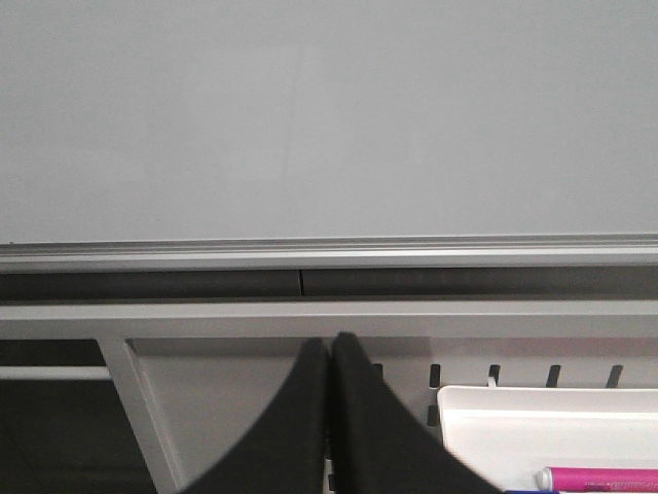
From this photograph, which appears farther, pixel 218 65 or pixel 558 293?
pixel 558 293

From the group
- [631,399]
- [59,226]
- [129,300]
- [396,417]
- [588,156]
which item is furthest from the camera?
[631,399]

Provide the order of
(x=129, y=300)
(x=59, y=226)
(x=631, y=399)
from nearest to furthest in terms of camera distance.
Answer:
1. (x=59, y=226)
2. (x=129, y=300)
3. (x=631, y=399)

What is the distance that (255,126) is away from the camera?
0.266 meters

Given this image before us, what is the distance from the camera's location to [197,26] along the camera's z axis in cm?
24.3

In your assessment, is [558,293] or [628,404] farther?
[628,404]

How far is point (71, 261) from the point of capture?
312 mm

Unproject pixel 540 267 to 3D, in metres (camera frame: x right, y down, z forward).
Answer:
(0.126, 0.019, 0.307)

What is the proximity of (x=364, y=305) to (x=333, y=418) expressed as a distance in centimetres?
23.8

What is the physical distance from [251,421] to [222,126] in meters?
0.247

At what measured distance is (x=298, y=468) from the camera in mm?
66

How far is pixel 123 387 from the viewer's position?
0.373 m

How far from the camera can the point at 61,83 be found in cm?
25.9

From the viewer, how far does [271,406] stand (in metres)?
0.083

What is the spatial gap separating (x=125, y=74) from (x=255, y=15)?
0.240ft

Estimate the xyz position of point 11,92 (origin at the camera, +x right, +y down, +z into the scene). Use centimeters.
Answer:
(-16.6, -7.5, 26.3)

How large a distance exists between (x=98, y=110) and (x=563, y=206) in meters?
0.257

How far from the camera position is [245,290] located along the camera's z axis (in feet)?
1.093

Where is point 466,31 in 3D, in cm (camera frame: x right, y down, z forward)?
(6.3, -9.6, 23.9)

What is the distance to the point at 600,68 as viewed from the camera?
0.244 metres

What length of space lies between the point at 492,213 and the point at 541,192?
1.08 inches

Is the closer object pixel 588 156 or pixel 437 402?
pixel 588 156

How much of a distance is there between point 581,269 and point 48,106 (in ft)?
1.035
